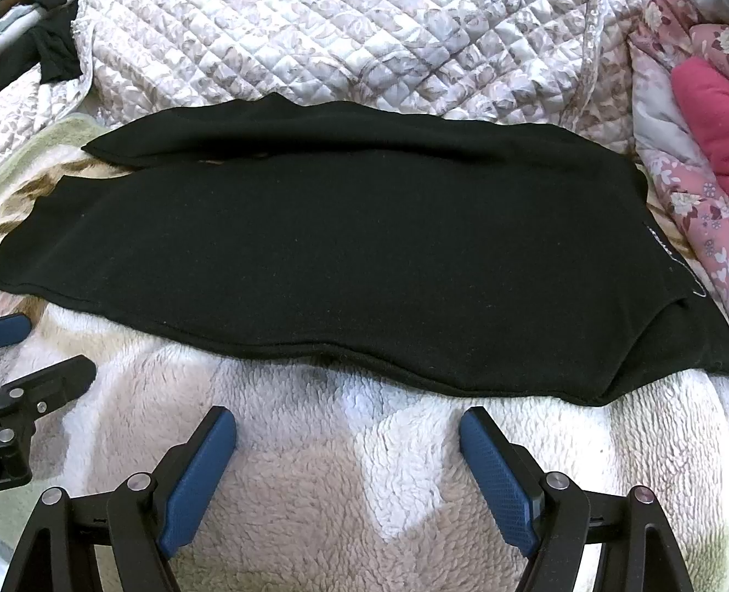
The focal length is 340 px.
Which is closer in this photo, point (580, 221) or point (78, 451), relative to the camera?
point (78, 451)

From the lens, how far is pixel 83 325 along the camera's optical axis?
13.4 centimetres

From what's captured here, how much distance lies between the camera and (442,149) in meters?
0.237

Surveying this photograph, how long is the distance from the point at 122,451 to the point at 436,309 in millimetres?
139

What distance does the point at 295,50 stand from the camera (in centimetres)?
34.8

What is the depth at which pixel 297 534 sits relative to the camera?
8.4 cm

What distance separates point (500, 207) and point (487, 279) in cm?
6.8

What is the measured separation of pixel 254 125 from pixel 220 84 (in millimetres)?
214

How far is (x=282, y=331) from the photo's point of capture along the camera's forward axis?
12.8cm

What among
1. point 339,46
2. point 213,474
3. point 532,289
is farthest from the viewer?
point 339,46

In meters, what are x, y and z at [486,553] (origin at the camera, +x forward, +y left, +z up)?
(0.079, -0.040, -0.080)

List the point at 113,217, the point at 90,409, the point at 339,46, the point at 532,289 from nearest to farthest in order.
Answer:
1. the point at 90,409
2. the point at 532,289
3. the point at 113,217
4. the point at 339,46

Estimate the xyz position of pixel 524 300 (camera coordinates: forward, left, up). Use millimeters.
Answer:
(139, -71, -1)

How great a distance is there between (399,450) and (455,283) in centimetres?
7.6

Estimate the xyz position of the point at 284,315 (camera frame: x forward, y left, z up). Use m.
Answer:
(0.134, 0.032, -0.008)

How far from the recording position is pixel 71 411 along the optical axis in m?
0.101

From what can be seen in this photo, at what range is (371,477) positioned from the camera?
99mm

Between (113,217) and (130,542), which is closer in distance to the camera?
(130,542)

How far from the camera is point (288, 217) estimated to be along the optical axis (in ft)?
0.598

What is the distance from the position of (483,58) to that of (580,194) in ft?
0.830

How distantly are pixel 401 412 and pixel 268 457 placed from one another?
0.163 ft

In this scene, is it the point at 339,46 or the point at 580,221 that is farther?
the point at 339,46

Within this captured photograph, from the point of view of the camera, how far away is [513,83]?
0.337 m
